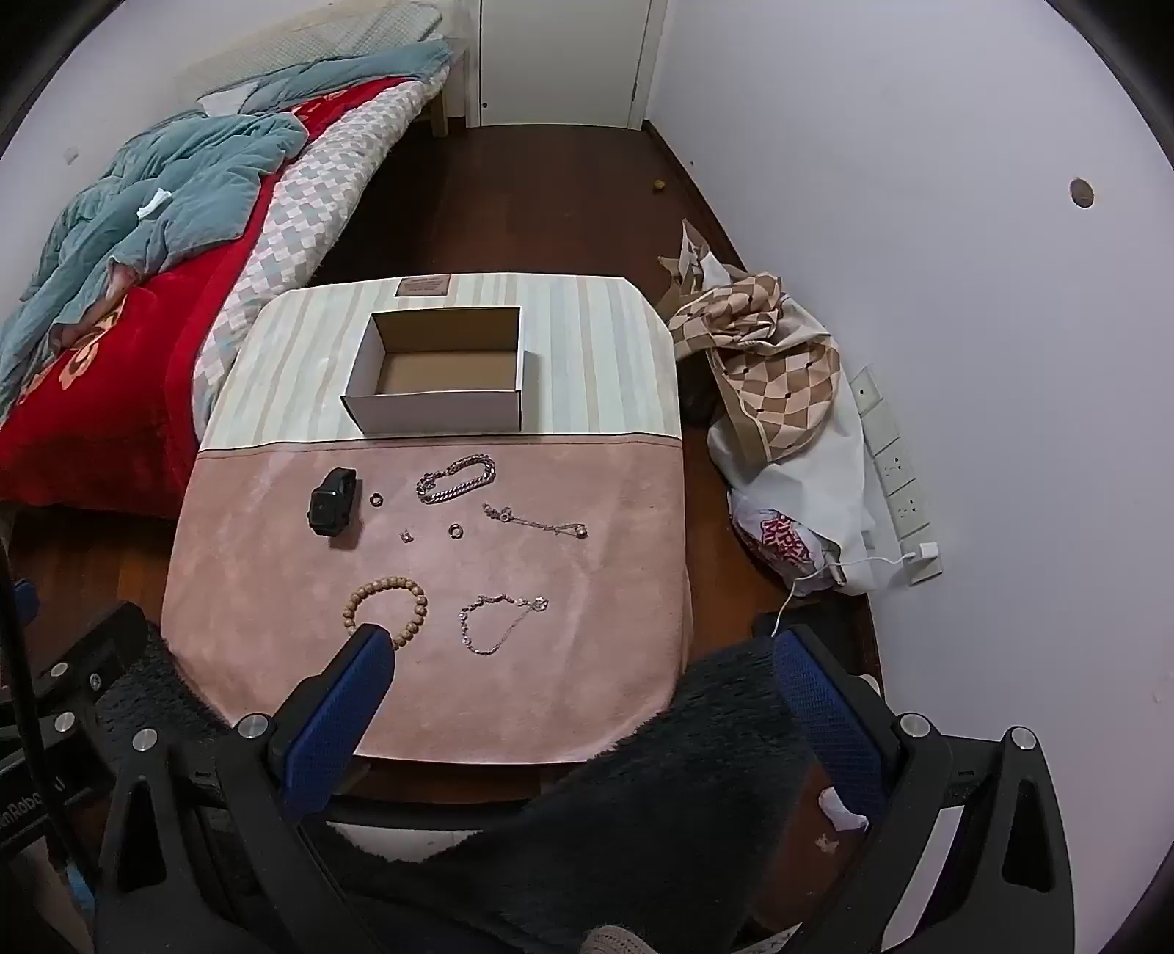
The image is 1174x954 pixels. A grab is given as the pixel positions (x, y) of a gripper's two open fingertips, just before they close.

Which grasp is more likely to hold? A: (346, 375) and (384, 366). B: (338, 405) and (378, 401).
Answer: A

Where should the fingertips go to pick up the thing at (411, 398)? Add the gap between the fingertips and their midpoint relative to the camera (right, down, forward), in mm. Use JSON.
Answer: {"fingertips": [[346, 366], [388, 360]], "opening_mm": 52, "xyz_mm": [-241, -150, 444]}

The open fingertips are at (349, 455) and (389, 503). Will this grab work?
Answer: No

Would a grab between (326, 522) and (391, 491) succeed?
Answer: No

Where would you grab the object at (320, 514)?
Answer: [[326, 545], [347, 465]]

